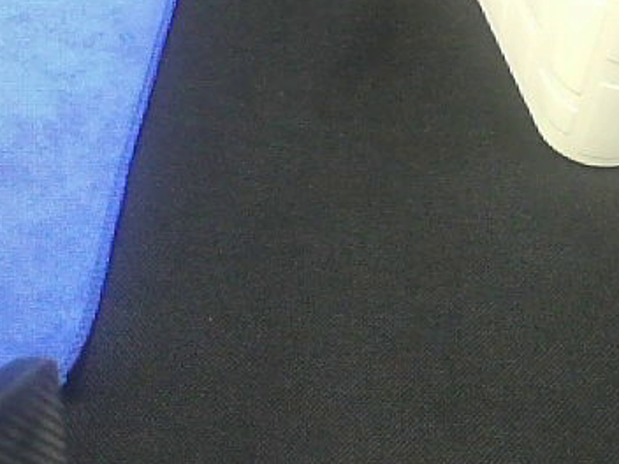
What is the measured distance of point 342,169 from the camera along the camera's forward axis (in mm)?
434

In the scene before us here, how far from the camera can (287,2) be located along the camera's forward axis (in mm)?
507

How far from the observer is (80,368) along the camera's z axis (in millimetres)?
378

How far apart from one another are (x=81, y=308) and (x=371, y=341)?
12.7 cm

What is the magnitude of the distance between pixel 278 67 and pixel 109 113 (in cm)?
9.2

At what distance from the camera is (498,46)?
479 mm

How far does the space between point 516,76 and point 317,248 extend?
147 mm

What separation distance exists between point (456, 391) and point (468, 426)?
0.051 ft

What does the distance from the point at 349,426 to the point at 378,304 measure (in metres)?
0.057

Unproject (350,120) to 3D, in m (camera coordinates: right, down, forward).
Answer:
(0.021, -0.058, 0.453)

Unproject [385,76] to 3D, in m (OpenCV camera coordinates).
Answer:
(0.041, -0.084, 0.470)

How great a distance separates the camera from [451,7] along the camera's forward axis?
50.0 cm

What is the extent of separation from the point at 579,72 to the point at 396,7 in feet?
0.498

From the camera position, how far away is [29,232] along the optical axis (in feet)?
1.372

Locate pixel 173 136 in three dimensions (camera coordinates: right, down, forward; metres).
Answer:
(-0.069, -0.049, 0.451)

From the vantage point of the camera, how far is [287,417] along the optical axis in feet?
1.185

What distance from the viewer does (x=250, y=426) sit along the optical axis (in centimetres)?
36.0

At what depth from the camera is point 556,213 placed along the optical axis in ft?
1.355
